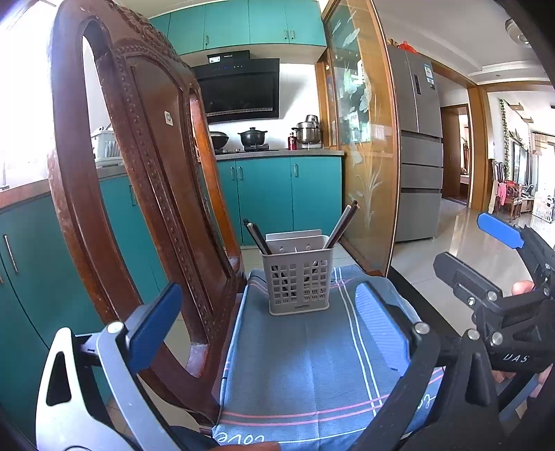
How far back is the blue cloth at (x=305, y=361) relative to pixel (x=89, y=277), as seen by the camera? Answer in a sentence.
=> How much farther the blue cloth at (x=305, y=361) is than pixel (x=89, y=277) from the camera: 19.9 cm.
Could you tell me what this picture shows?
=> A gripper's blue-padded fingers reach toward a slotted basket on a blue striped cloth, with a carved wooden frame to the left and a kitchen with teal cabinets behind.
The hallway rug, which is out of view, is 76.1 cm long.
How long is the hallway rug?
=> 76.1 cm
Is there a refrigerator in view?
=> Yes, there is.
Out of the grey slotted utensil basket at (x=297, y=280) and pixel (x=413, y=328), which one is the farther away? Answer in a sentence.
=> For the grey slotted utensil basket at (x=297, y=280) versus pixel (x=413, y=328), the deeper object is the grey slotted utensil basket at (x=297, y=280).
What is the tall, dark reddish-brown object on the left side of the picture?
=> A carved wooden frame
